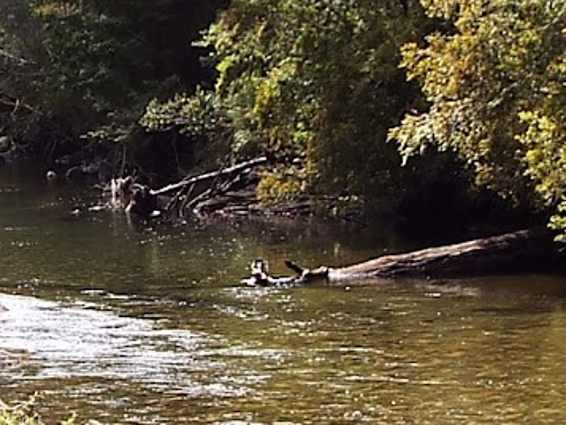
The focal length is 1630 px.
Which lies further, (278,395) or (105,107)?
(105,107)

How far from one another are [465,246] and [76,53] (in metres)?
18.7

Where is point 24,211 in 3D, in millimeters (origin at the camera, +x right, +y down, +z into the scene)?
(-5316, -17, 33305)

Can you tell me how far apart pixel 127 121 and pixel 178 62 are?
270cm

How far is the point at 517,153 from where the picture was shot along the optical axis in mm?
22816

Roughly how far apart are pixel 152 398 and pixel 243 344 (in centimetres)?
314

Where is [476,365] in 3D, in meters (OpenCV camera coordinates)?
(1.86, 1.49, 16.17)

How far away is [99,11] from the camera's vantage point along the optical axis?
39.8 m

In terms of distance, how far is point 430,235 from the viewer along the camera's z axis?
28.7 meters

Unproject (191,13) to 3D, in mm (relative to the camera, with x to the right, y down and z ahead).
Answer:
(-2303, -4981, 40833)

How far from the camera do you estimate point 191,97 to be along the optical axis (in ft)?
120

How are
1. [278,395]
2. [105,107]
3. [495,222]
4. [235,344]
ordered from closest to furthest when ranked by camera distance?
[278,395], [235,344], [495,222], [105,107]

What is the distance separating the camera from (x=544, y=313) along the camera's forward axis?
65.1 feet

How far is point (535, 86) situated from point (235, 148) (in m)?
12.9

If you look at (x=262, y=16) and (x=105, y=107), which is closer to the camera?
(x=262, y=16)

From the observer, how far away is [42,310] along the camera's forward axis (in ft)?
65.9

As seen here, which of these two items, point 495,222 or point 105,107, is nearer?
point 495,222

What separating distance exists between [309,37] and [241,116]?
5044 mm

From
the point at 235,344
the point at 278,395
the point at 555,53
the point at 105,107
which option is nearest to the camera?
the point at 278,395

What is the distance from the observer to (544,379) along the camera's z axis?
15.4 m

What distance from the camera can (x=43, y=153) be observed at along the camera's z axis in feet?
155

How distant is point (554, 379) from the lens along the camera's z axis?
15447 millimetres

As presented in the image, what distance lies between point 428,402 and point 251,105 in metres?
17.0
